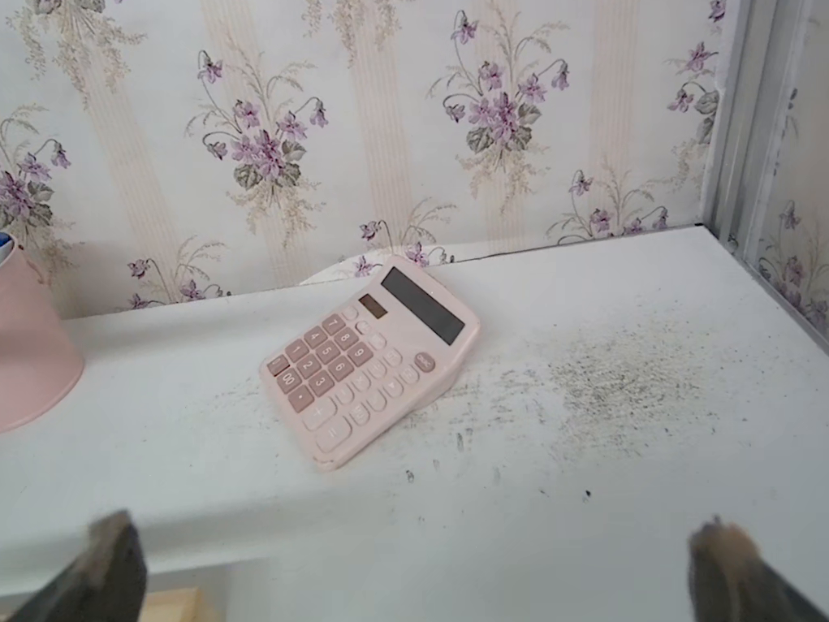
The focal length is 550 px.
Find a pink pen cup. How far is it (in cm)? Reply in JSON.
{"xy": [2, 362], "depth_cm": 40.3}
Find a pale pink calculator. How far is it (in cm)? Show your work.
Position in the image: (381, 356)
Endpoints: (291, 427), (454, 296)
Size in the image = sqrt((454 - 291)^2 + (427 - 296)^2) = 209 px
Physical size: about 14.7 cm
Distance = focal length * physical size / size in the image = 550 * 14.7 / 209 = 38.7 cm
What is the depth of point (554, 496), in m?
0.324
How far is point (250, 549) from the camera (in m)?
0.321
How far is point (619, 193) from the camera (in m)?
0.566
